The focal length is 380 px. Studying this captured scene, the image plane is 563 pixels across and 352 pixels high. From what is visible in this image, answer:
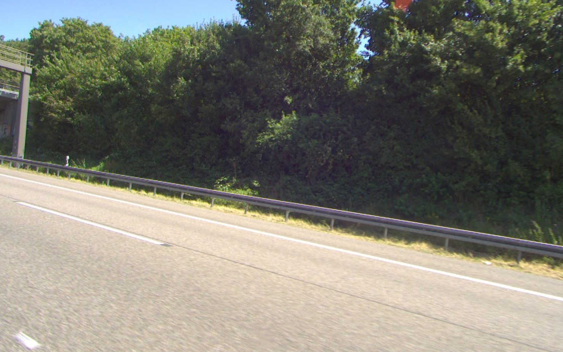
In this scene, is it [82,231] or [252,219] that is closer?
[82,231]

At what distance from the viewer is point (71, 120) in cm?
2919

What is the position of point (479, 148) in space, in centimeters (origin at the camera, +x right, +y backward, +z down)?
(823, -1557, -111)

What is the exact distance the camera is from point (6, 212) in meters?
8.92

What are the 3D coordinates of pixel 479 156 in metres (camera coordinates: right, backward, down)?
(7.74, -14.62, -0.75)

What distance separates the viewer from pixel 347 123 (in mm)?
19684

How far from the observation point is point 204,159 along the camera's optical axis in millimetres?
23969

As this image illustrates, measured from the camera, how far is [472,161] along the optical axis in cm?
1519

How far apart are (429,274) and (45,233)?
25.2ft

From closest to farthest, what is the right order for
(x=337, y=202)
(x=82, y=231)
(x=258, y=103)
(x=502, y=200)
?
(x=82, y=231) → (x=502, y=200) → (x=337, y=202) → (x=258, y=103)

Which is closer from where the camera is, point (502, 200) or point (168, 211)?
point (168, 211)

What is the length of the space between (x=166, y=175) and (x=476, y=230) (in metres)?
17.4

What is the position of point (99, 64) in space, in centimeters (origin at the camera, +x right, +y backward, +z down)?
(-1594, -3398, -943)

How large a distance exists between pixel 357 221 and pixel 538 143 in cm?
732

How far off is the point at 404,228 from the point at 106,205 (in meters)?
9.89

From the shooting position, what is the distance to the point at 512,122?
578 inches

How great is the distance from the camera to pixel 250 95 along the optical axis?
2217cm

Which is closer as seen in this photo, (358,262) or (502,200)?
(358,262)

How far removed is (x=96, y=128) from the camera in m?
29.0

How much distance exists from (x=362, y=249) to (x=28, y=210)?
28.1ft

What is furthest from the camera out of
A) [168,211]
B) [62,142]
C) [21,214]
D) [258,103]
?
[62,142]

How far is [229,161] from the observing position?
77.7 feet

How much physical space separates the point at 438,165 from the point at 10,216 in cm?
1500
